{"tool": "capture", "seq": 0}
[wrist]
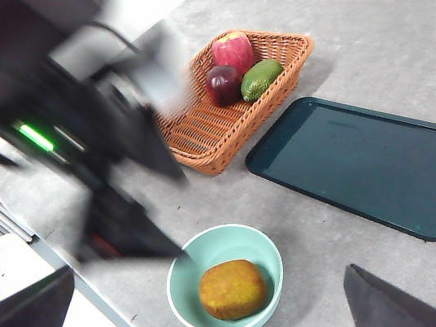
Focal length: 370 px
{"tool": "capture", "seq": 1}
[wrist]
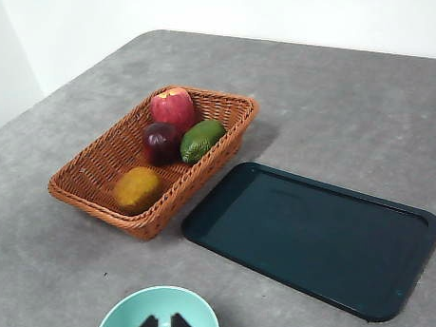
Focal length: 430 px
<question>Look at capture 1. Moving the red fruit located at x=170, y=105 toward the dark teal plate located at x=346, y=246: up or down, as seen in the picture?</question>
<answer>Down</answer>
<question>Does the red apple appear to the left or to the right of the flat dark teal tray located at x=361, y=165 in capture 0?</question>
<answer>Left</answer>
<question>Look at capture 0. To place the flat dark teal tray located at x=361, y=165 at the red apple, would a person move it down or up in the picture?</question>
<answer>Up</answer>
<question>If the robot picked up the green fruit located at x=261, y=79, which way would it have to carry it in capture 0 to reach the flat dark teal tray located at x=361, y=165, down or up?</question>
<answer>Down</answer>
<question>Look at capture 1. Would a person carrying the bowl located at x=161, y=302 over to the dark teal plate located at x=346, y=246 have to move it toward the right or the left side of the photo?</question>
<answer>Right</answer>
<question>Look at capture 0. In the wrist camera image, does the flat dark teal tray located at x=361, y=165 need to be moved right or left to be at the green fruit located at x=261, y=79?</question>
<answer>Left</answer>
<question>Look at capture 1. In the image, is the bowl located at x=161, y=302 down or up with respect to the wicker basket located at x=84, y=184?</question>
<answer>Down</answer>
